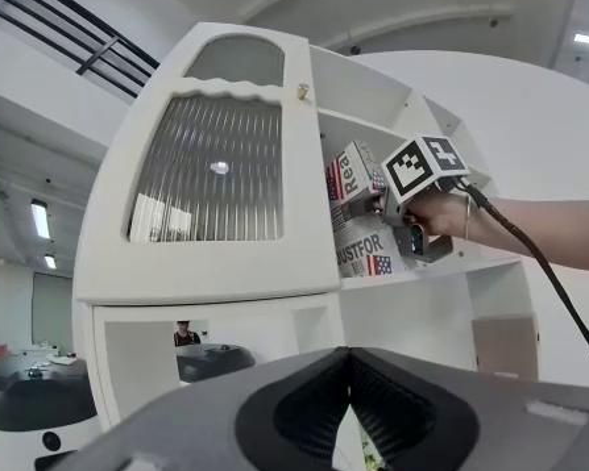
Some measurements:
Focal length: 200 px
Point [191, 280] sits 19.6 cm from the camera.
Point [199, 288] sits 19.5 cm from the camera.
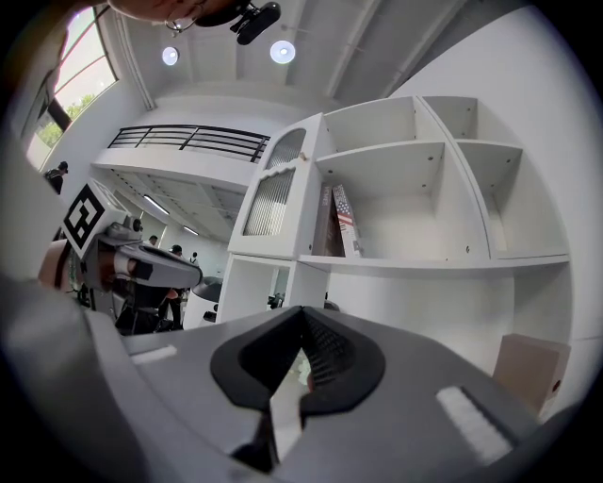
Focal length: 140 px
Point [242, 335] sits 5.6 cm from the camera.
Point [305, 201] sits 37.9 cm from the camera.
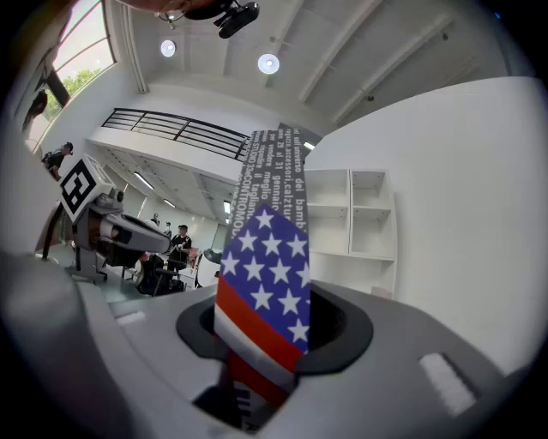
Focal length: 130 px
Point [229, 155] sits 273.0 cm from the camera.
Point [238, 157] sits 274.8 cm from the camera.
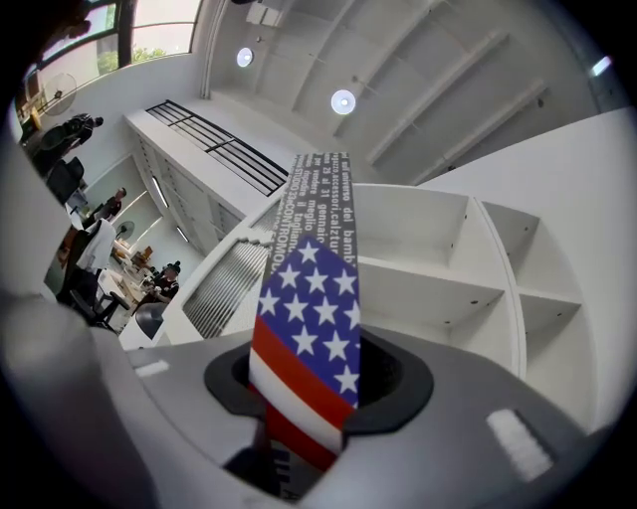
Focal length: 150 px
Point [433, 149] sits 277.0 cm from the camera.
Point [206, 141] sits 228.4 cm from the camera.
